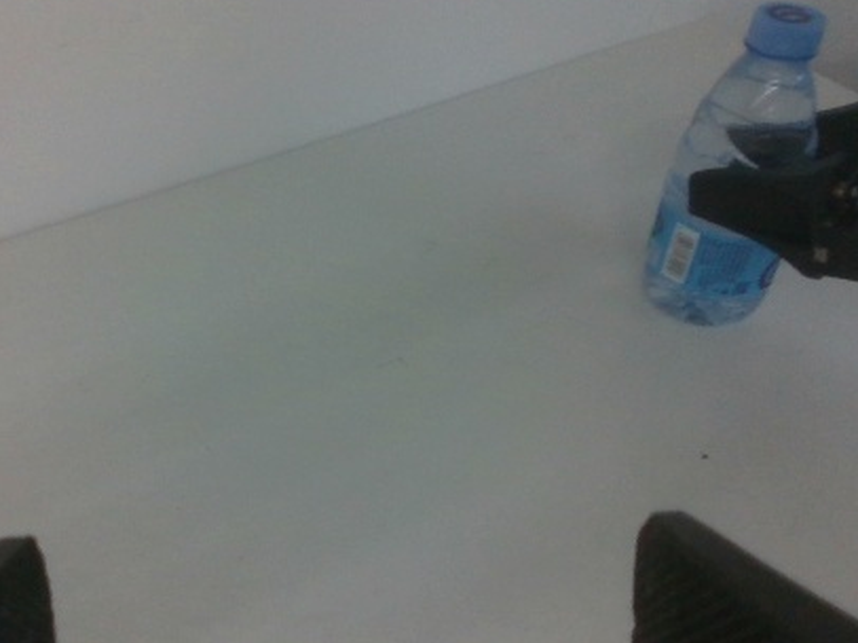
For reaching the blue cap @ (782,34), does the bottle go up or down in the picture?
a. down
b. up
b
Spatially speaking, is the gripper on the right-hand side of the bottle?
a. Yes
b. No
b
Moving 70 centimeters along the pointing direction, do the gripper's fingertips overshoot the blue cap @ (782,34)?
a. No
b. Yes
b
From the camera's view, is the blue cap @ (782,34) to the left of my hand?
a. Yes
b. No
b
